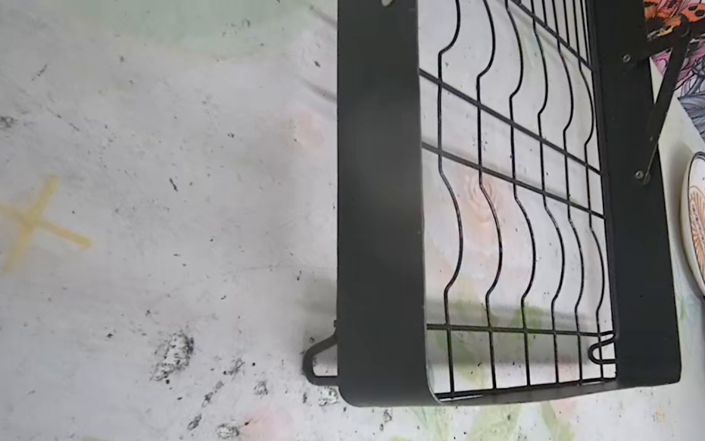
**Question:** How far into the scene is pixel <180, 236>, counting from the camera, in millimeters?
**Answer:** Estimated at 207 mm.

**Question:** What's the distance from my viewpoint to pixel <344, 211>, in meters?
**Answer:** It's roughly 0.215 m from the lens.

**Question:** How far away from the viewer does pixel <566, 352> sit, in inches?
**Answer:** The depth is 13.3 in.

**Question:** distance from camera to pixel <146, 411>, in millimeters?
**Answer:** That's 185 mm.

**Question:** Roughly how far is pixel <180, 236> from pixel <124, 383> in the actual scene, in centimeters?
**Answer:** My estimate is 5.3 cm.

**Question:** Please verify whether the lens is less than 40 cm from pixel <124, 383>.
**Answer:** yes

